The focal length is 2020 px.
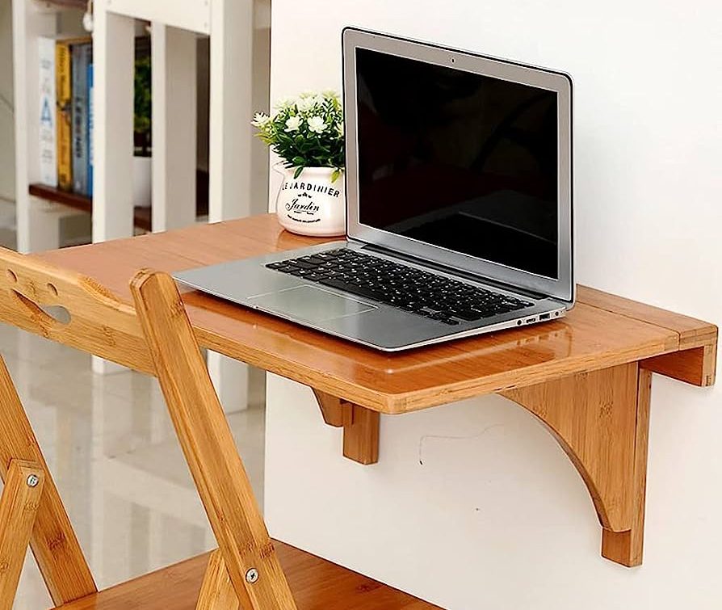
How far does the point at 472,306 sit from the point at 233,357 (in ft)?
0.73

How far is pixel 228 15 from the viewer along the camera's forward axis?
350 cm

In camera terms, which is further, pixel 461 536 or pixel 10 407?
pixel 461 536

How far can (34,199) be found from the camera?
448 cm

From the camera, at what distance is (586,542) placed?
2.05 metres

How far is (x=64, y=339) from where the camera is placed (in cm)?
160

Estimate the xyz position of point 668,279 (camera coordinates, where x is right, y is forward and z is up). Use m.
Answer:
(0.29, 1.87, 0.02)

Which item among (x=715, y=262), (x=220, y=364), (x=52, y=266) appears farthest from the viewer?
(x=220, y=364)

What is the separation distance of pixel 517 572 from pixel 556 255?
0.50m

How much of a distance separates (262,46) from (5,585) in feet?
7.73

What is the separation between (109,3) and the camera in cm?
381

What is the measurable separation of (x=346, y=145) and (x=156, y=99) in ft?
6.36

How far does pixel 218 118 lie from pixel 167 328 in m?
2.18

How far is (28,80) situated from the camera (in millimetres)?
4399

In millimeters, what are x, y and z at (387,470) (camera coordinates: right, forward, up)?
(31, 2351, -193)

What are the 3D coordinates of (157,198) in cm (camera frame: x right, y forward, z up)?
(-41, 401, 21)

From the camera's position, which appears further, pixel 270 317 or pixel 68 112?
pixel 68 112

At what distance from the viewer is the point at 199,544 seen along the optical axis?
123 inches

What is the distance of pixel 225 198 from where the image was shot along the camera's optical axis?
3649mm

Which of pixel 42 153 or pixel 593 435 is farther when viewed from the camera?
pixel 42 153

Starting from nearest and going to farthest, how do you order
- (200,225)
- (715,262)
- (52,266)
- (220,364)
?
(52,266), (715,262), (200,225), (220,364)

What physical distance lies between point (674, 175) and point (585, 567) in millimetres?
449

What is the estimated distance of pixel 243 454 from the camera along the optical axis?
141 inches
